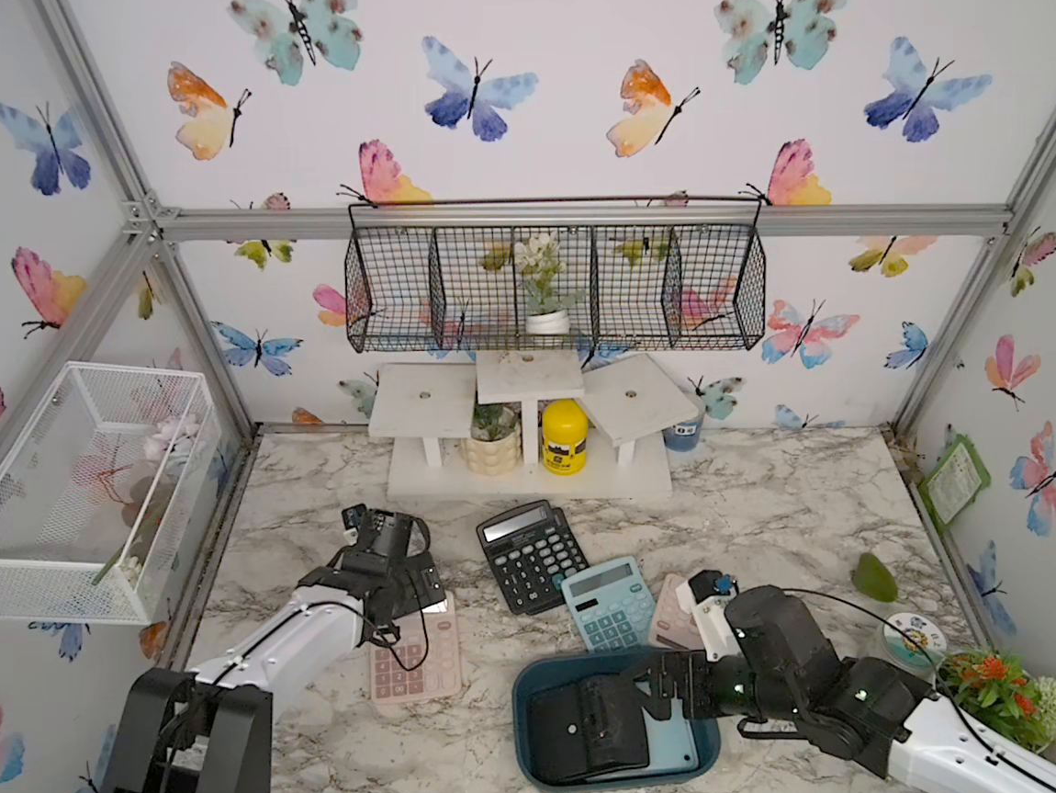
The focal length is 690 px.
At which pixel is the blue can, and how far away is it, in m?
(684, 436), 1.169 m
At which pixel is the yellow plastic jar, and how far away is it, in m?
(565, 424), 1.072 m
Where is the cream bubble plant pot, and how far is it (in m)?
(493, 446), 1.093 m
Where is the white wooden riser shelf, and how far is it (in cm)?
(426, 413), 104.2 cm
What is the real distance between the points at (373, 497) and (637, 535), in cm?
43.6
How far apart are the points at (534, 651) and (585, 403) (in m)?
0.376
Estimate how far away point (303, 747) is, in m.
0.879
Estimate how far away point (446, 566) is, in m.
1.055
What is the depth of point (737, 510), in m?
1.123
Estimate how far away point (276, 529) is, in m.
1.099
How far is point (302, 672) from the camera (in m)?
0.553
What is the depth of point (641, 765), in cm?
82.1
